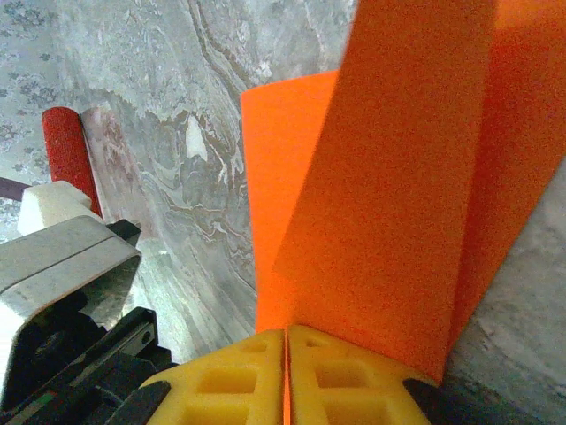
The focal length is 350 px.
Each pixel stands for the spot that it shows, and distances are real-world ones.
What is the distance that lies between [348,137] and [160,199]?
15.3 cm

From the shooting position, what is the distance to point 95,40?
0.266 m

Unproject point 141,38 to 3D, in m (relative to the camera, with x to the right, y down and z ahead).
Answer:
(-0.074, -0.090, 0.177)

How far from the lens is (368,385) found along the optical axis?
66 mm

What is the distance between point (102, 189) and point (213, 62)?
0.973ft

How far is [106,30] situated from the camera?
23.4cm

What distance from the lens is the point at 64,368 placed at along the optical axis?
0.134 meters

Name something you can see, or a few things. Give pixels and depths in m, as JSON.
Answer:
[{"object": "red cylinder", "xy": [66, 150], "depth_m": 0.366}, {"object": "paper", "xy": [389, 177], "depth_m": 0.061}]

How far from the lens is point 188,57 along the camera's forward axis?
13.2 centimetres

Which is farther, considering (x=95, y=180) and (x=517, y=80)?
(x=95, y=180)

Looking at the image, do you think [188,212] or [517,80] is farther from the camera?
[188,212]

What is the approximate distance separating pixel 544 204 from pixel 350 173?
0.102 ft

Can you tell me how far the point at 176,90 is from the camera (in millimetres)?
148

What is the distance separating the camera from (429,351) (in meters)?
0.063

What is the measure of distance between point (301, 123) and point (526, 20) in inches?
1.82

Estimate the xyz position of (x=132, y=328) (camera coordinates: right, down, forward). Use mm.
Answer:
(-72, 55, 162)

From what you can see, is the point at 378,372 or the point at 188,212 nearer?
the point at 378,372

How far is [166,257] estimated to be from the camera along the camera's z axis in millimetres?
204
